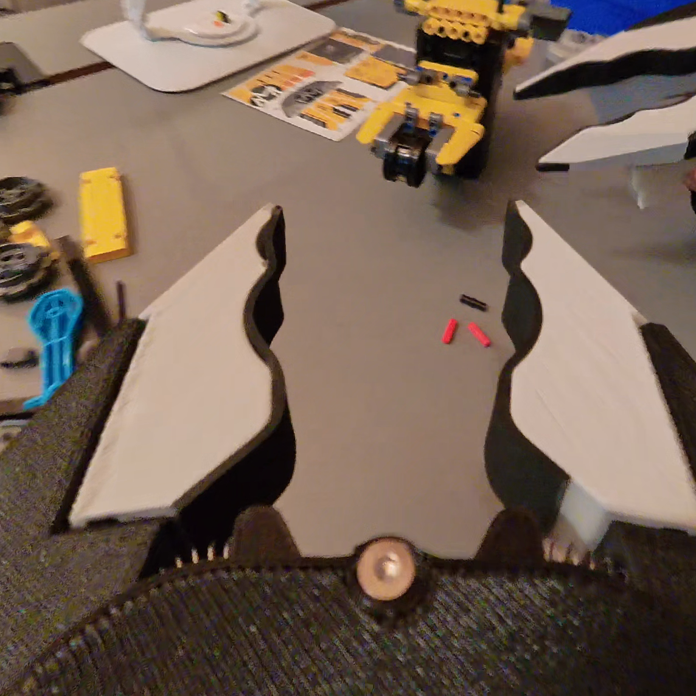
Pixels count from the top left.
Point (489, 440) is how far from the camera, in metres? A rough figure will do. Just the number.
0.08
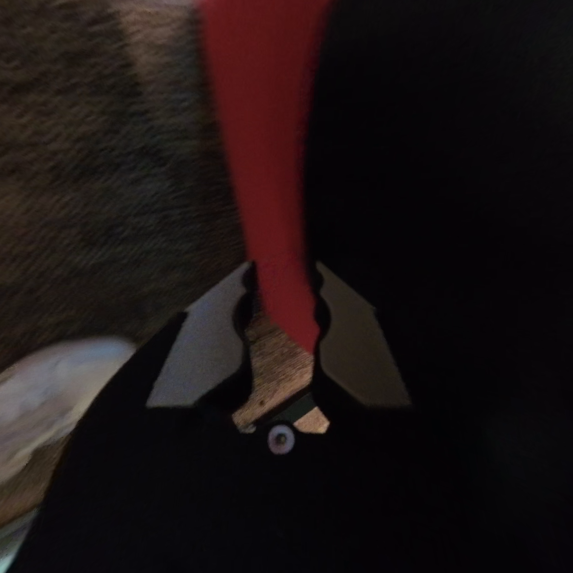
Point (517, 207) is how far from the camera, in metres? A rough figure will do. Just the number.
0.08
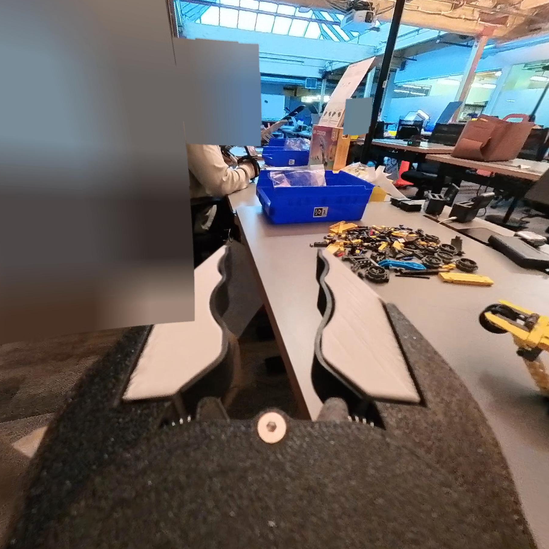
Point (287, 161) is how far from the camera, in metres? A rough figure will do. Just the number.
1.67
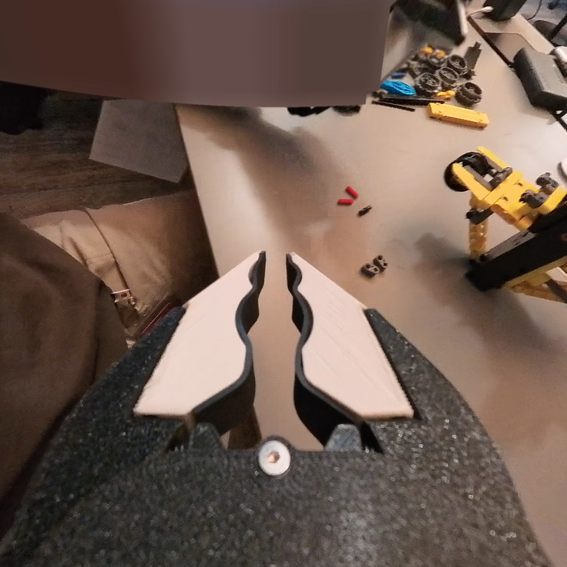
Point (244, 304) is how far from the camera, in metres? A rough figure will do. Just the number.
0.10
